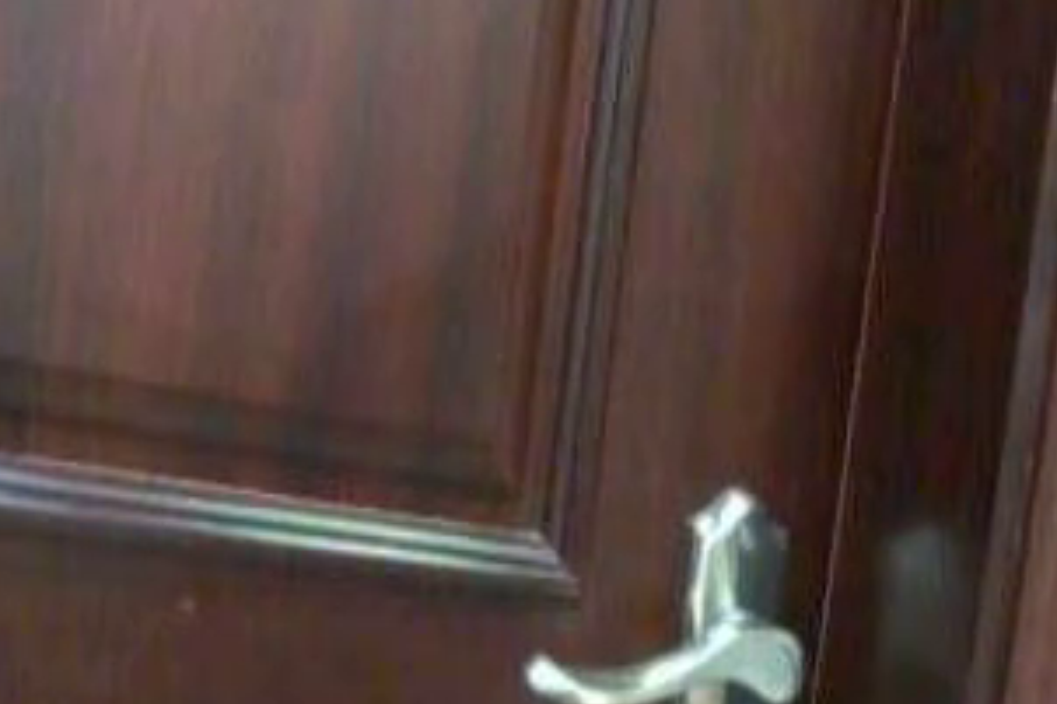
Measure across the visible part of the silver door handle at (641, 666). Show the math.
Real size ≈ 11.2 cm
Endpoints: (526, 671), (799, 660)
Size in pixels = √((799 - 526)² + (671 - 660)²) = 273 px
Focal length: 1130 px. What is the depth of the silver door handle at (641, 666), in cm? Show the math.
Distance = focal length × real size / size in pixels = 1130 × 11.2 / 273 = 46.4 cm
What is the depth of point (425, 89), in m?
0.447
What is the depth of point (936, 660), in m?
0.435
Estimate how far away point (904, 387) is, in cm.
46.1
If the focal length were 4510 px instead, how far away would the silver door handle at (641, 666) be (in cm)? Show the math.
Distance = focal length × real size / size in pixels = 4510 × 11.2 / 273 = 185.0 cm
